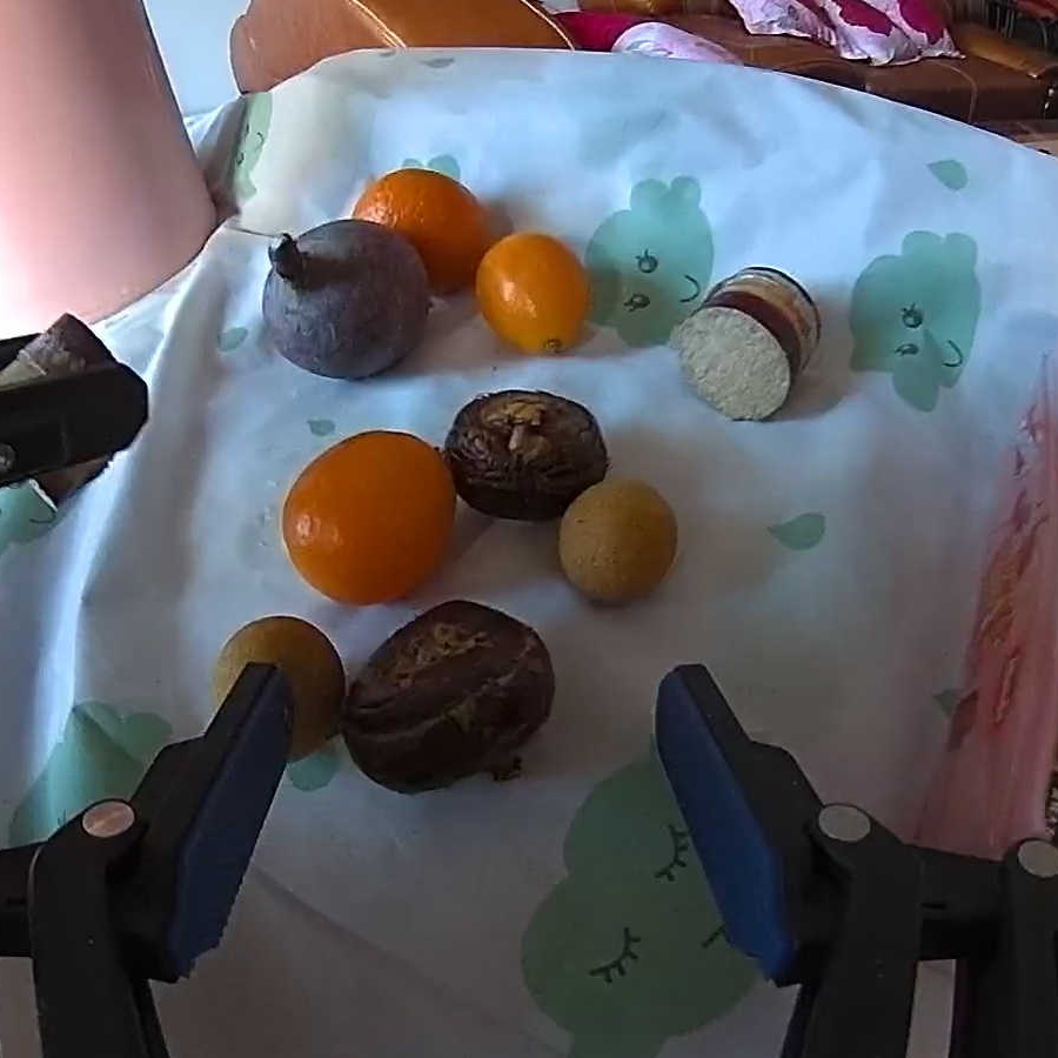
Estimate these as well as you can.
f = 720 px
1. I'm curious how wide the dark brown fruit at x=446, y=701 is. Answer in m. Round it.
0.03 meters
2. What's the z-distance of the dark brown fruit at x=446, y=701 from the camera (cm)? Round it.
11 centimeters
